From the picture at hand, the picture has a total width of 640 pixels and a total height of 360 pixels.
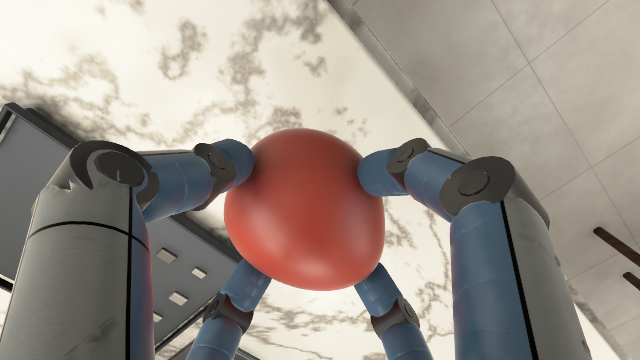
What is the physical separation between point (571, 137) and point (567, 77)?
264 millimetres

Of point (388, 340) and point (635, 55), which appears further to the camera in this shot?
point (635, 55)

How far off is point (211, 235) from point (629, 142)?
68.33 inches

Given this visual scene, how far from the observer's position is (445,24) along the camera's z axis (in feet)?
3.439

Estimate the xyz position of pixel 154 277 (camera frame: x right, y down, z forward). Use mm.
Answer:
(-164, 97, 296)

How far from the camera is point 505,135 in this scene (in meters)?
1.242

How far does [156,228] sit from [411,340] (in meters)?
0.237

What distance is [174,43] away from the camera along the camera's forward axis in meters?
0.211

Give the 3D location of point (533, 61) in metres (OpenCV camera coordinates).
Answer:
(0.793, -0.440, 1.110)

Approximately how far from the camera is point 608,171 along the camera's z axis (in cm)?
132.9

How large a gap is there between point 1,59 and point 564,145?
164.7 cm

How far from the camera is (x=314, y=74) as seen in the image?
222 millimetres

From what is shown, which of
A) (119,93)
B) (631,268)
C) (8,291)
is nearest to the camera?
(119,93)

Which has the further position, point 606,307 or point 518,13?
point 606,307

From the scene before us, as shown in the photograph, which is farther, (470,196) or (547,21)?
(547,21)

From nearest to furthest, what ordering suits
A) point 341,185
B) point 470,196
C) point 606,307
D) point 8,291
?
1. point 470,196
2. point 341,185
3. point 8,291
4. point 606,307

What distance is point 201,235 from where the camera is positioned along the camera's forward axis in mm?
267

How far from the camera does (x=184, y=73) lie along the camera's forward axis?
0.723 ft

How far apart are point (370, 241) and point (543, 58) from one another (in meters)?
1.357

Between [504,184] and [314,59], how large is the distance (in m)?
0.183

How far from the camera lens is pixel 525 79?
3.738ft

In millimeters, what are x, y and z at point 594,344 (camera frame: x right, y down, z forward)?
(347, 208, 378)

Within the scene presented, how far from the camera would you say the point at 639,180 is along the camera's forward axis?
135.3 centimetres
